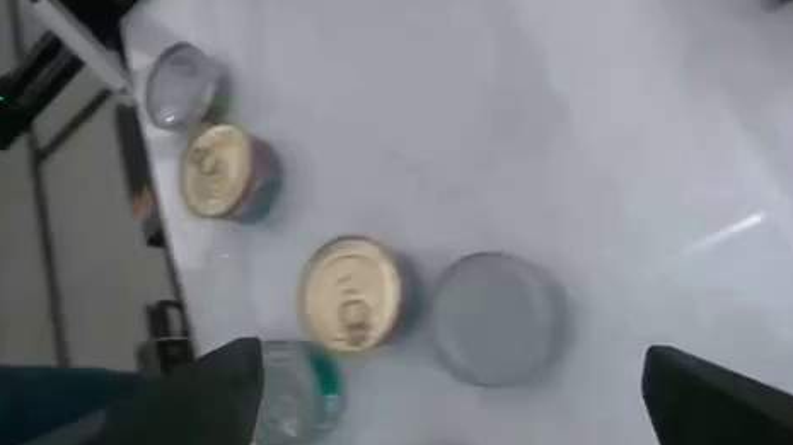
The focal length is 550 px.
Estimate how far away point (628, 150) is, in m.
0.351
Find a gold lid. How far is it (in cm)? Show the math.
Location: (350, 285)
Edges: (351, 237), (351, 352)
Size in pixels = 352 - 237 = 115 px
True size ≈ 8.2 cm
Distance from the camera = focal length · true size / size in pixels = 550 · 8.2 / 115 = 39.2 cm
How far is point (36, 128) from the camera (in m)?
2.535
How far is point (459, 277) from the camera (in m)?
0.366
